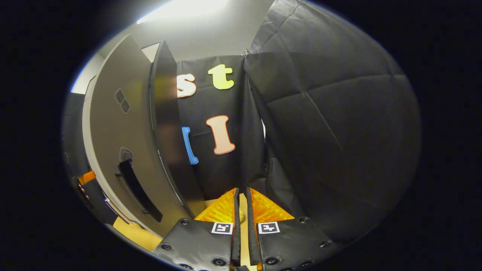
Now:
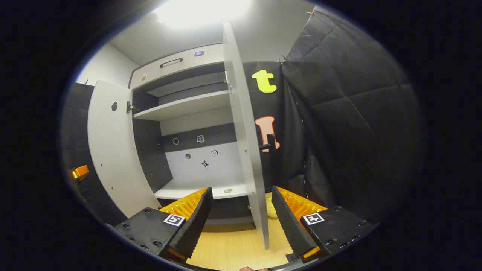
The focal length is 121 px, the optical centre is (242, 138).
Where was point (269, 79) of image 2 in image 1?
[227, 75]
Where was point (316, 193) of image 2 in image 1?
[280, 199]
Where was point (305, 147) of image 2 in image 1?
[266, 148]
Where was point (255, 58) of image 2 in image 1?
[217, 53]
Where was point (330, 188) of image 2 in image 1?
[293, 194]
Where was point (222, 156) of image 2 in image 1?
hidden
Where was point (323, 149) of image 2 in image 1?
[282, 153]
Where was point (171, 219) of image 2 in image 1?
on the gripper
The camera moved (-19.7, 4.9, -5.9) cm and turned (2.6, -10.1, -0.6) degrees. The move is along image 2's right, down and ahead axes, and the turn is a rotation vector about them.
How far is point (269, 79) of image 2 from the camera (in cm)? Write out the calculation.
Same point in image 1: (227, 75)
Lens distortion: too large to triangulate
Depth ≈ 92.7 cm
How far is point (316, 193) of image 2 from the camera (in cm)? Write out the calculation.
Same point in image 1: (280, 199)
Lens distortion: too large to triangulate
Depth ≈ 80.7 cm
